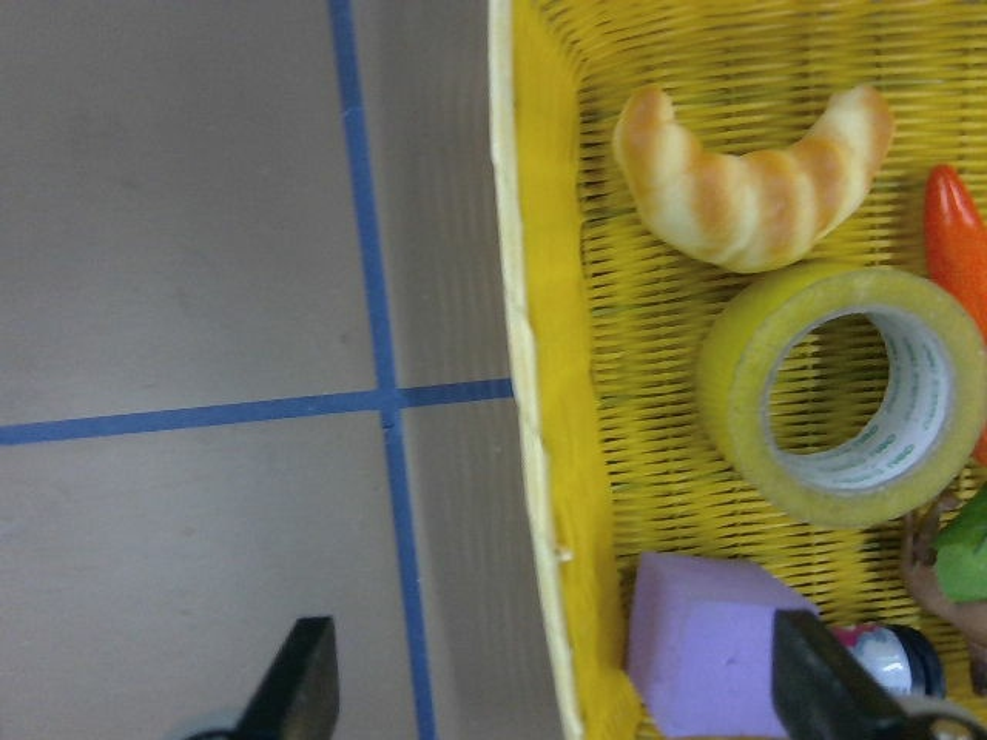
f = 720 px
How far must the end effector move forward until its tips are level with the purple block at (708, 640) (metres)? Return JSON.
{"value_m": 0.133}
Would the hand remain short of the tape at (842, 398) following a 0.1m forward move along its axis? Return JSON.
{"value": true}
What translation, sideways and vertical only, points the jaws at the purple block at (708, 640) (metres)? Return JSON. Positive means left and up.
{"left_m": -0.075, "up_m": -0.068}
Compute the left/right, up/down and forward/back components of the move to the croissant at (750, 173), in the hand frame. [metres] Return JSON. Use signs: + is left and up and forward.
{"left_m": -0.090, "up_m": 0.125, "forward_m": 0.148}
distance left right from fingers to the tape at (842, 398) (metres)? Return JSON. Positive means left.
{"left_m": -0.156}
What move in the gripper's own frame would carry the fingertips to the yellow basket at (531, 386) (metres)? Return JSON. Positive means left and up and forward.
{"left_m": 0.000, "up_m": 0.041, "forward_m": 0.115}
